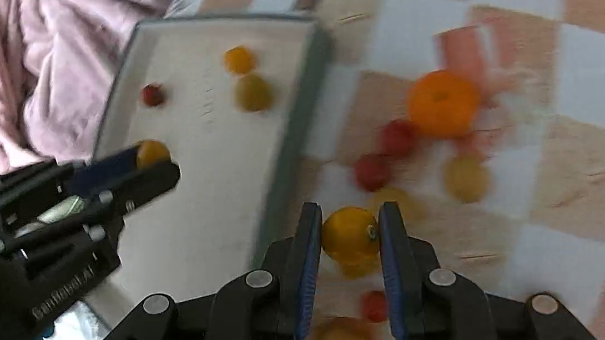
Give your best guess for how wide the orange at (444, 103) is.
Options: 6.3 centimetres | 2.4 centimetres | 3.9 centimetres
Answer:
3.9 centimetres
